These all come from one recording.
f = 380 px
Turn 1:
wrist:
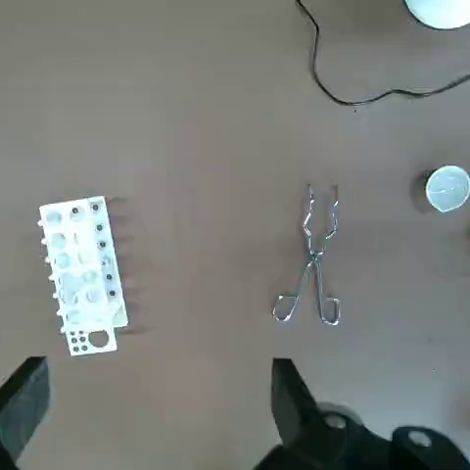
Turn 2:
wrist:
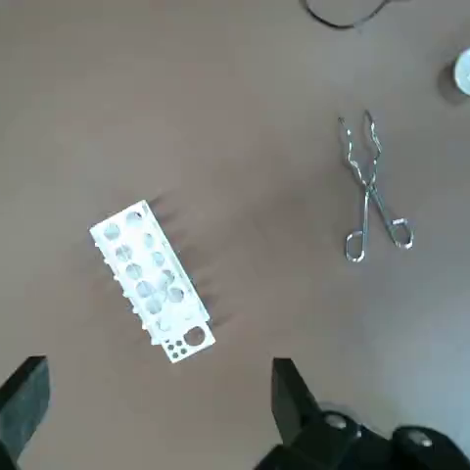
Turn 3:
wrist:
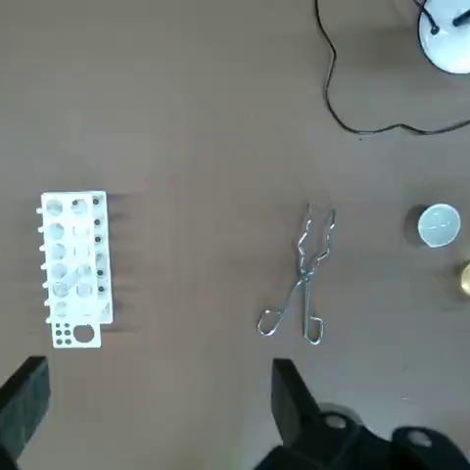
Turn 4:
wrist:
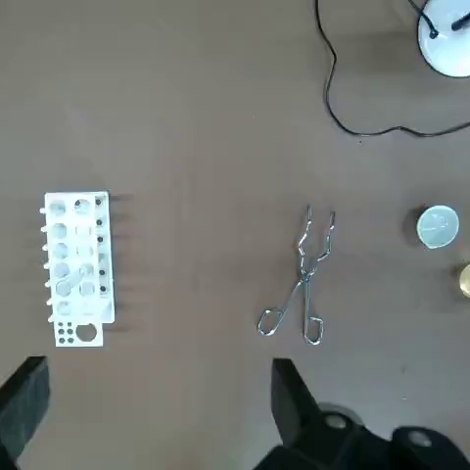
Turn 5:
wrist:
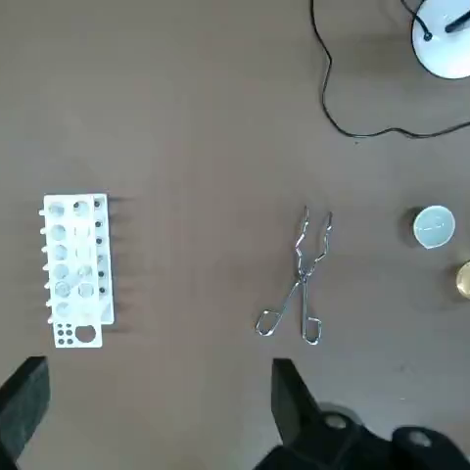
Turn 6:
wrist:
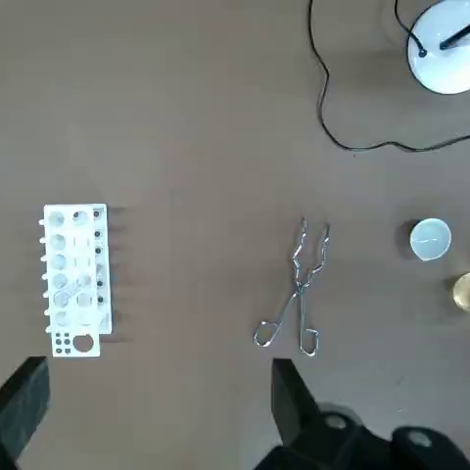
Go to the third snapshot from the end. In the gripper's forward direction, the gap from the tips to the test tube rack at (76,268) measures 37.9 cm.
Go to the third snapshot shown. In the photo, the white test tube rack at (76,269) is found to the left of the gripper.
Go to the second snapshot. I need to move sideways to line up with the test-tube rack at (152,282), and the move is 4.0 cm to the left.
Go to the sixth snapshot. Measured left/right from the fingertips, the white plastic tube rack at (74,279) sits 15.4 cm to the left.
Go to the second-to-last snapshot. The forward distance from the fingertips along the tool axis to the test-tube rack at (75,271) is 38.3 cm.
